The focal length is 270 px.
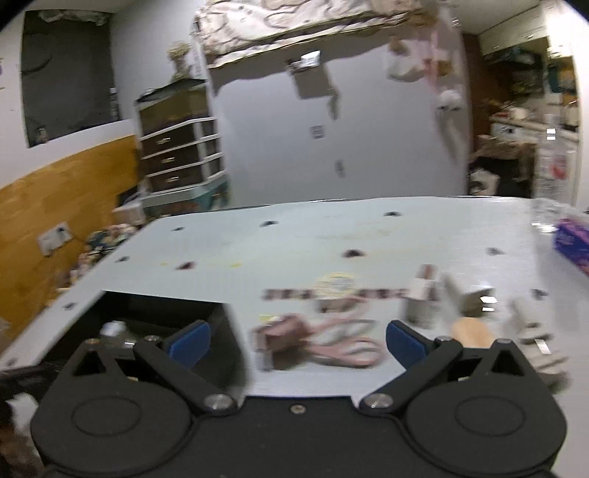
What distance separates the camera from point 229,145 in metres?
1.186

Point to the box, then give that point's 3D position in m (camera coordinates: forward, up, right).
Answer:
(165, 312), at (0.261, -0.061, -0.142)

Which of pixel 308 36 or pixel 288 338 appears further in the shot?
pixel 308 36

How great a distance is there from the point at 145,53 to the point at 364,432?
1.667 meters

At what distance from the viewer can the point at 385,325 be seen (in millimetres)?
271

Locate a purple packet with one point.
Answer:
[572,242]

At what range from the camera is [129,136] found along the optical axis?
3.904 ft

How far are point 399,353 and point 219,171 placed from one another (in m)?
1.237

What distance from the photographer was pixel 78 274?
2.723 feet

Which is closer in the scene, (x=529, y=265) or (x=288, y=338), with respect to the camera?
(x=288, y=338)

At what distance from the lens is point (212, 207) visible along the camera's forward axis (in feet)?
3.752

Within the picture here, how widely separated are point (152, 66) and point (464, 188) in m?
1.637

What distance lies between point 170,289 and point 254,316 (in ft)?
0.557

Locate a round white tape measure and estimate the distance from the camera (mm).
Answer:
(336, 285), 318 mm

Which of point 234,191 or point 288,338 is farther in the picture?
point 234,191

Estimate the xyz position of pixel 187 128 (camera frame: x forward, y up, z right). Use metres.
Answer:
(0.966, 0.515, -0.458)

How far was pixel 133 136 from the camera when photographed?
1214mm

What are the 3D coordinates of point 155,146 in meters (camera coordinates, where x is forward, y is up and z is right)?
(1.017, 0.477, -0.639)

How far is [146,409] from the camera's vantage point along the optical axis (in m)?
0.047

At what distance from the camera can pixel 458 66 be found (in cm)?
77.9
